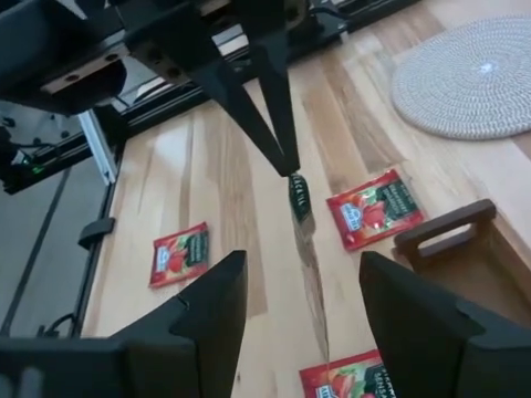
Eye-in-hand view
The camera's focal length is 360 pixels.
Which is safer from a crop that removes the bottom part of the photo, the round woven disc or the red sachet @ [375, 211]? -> The round woven disc
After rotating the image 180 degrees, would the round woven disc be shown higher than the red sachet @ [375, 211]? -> No
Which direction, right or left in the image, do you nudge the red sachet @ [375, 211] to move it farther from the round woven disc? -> Left
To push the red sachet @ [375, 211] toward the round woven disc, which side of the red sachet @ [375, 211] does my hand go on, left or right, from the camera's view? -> Left
